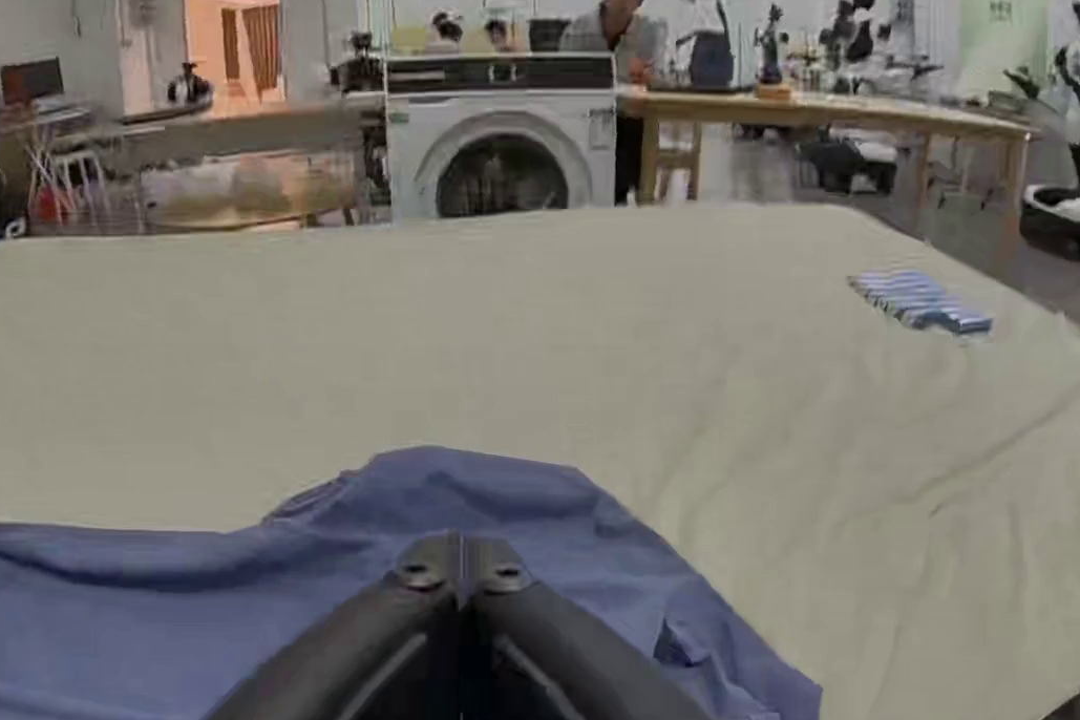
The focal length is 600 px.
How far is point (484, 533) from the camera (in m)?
0.32
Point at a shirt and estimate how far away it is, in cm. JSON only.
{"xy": [643, 38], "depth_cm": 233.5}
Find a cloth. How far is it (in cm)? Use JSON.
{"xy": [63, 614], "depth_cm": 25.8}
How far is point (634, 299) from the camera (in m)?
0.65
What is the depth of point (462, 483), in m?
0.33
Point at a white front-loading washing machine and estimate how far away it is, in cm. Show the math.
Location: (490, 133)
Endpoints: (387, 138), (615, 128)
Span in the image = sqrt((615 - 387)**2 + (138 - 128)**2) = 228 px
Actual span ~ 57.8 cm
Depth = focal length * actual span / span in the image = 600 * 57.8 / 228 = 152.1 cm
